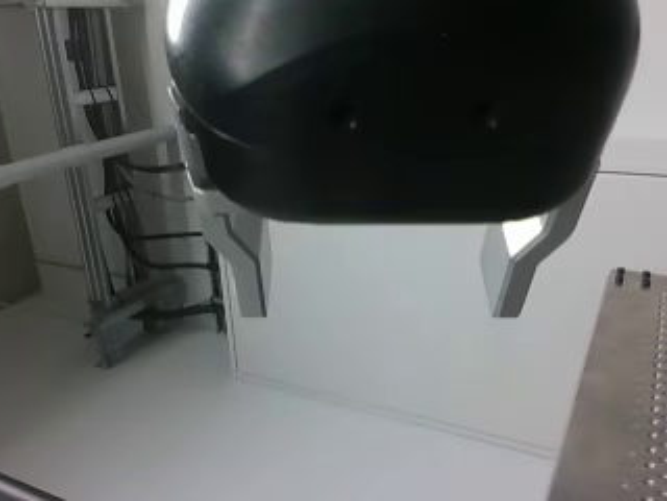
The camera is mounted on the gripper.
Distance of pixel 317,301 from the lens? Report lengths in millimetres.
1639 mm
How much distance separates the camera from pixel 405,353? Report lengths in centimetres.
157.5 cm
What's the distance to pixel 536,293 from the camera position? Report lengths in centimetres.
137.7 cm
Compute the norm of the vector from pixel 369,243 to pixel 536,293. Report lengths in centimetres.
39.5 cm
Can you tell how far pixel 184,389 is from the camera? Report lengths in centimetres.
180.4 cm
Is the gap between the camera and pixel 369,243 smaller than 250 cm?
yes
